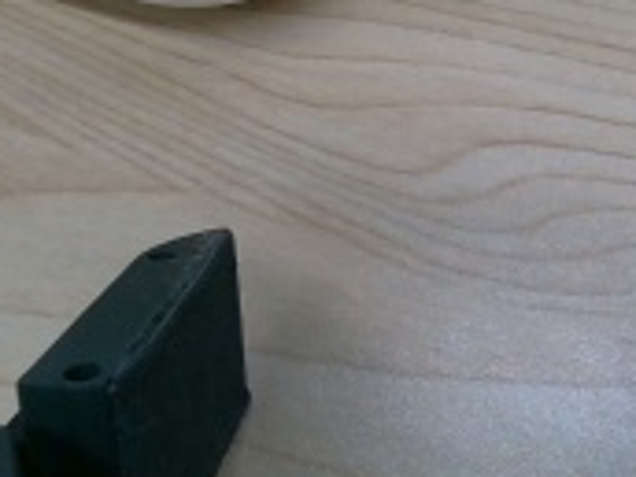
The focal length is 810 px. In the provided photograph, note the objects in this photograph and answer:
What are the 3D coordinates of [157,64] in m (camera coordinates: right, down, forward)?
(-0.026, -0.029, 0.138)

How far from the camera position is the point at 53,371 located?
6.8 cm

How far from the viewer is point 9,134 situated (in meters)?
0.134

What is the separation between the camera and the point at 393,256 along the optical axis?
11.5cm

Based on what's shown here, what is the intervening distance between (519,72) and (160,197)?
0.060 m

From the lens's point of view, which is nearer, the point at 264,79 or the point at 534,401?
the point at 534,401

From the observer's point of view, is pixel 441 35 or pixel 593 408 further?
pixel 441 35

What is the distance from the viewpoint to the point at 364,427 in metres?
0.103

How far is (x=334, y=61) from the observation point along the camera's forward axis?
0.135 metres

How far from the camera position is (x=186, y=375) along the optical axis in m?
0.079

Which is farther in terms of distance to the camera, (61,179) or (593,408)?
(61,179)

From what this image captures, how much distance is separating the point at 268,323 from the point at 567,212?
0.046 m

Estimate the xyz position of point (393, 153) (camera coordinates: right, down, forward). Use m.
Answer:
(0.012, -0.013, 0.124)

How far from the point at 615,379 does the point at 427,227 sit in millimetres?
34

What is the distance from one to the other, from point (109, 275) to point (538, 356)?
0.201 ft

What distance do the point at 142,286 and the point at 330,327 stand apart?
0.036 metres

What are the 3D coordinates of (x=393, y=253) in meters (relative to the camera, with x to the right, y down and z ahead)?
(0.011, 0.002, 0.115)

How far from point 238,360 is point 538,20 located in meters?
0.078

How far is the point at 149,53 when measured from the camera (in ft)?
0.458

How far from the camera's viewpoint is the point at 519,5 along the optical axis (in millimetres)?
137

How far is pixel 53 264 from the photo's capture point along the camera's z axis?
0.121m
